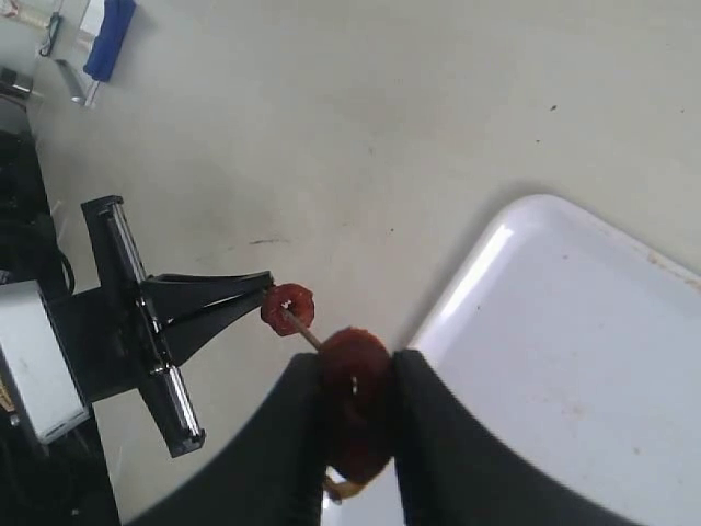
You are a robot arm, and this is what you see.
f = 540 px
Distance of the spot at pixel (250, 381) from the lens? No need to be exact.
approx. 45 cm
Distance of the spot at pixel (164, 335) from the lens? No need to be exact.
approx. 27 cm
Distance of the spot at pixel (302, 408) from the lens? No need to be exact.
approx. 9 cm
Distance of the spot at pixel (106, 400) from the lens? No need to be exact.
approx. 67 cm
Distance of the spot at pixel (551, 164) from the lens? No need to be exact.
approx. 29 cm
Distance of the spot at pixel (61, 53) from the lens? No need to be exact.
approx. 147 cm
